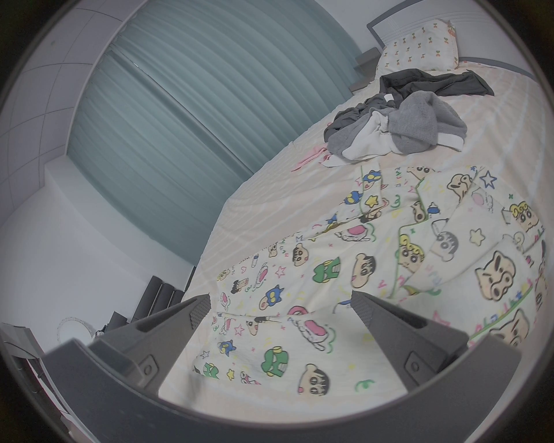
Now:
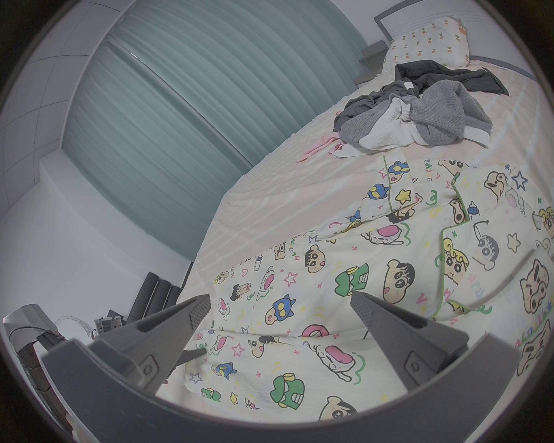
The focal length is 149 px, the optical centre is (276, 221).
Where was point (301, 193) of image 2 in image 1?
[293, 200]
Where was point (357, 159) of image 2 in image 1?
[341, 168]
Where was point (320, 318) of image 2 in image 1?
[301, 301]
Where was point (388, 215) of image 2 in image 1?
[359, 217]
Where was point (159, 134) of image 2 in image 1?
[163, 143]
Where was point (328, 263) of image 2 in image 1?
[310, 258]
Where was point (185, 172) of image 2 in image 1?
[188, 179]
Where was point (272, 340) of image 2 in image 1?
[264, 319]
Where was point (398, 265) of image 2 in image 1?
[365, 257]
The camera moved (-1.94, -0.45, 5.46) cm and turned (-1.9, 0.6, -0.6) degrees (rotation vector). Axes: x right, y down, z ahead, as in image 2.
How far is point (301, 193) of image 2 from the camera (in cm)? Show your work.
Match in image 1: (293, 200)
Lens distortion: small
With the camera's turn undone = (293, 200) rotated by (1.9, -0.6, 0.6) degrees = (292, 195)
Shift in x = 292 - 301 = -9 px, too small to triangulate
Depth by eye: about 38.3 cm
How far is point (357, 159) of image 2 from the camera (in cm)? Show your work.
Match in image 1: (341, 168)
Lens distortion: too large to triangulate
Depth by eye: about 32.0 cm
